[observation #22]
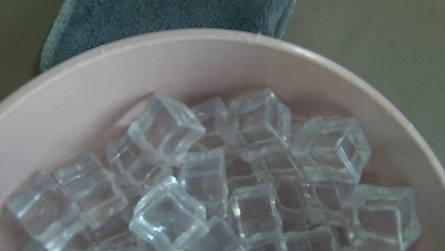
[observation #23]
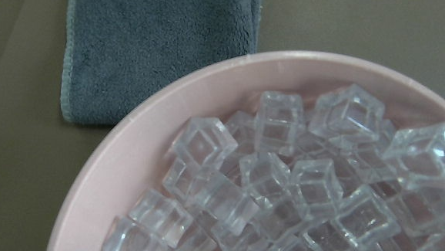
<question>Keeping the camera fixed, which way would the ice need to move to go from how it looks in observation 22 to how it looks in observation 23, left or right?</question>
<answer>right</answer>
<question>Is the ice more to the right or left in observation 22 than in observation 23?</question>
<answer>left</answer>
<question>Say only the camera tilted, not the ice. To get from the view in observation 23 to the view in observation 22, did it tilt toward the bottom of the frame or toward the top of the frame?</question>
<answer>toward the top of the frame</answer>
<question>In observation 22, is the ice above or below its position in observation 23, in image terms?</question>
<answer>below</answer>
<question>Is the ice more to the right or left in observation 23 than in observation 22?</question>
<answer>right</answer>
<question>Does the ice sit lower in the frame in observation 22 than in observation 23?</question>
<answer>yes</answer>
